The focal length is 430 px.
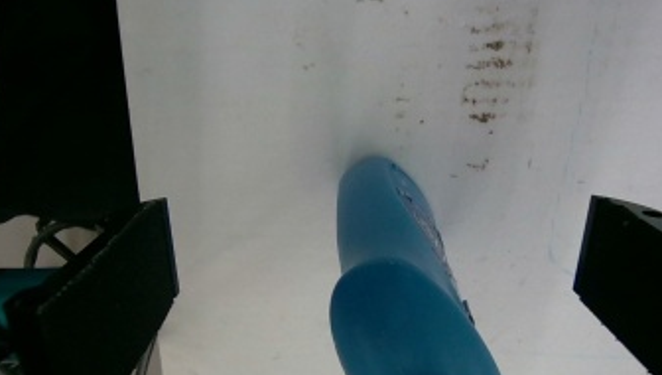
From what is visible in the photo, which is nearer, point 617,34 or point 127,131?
point 617,34

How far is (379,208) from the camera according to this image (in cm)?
21.6

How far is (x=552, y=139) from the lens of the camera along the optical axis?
28.9cm

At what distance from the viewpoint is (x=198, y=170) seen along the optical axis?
1.003ft

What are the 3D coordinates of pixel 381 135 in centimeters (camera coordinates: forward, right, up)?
(29.2, 3.4, 3.6)

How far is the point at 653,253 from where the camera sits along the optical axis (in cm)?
7.7

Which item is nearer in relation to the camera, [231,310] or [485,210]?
[485,210]

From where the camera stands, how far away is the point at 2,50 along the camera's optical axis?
0.340 metres

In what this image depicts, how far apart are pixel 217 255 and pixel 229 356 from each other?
96 millimetres

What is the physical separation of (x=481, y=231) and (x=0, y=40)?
404mm

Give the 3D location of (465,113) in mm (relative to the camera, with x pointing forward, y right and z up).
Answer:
(285, 90, 49)

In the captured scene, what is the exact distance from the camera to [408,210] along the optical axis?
22.7 centimetres

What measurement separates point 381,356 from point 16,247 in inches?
51.62

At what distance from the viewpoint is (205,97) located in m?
0.288

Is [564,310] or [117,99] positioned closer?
[564,310]

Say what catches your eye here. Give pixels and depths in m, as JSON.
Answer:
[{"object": "bottle", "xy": [404, 287], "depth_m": 0.154}]

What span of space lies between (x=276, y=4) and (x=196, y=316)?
0.246m

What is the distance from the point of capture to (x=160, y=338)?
35.6cm
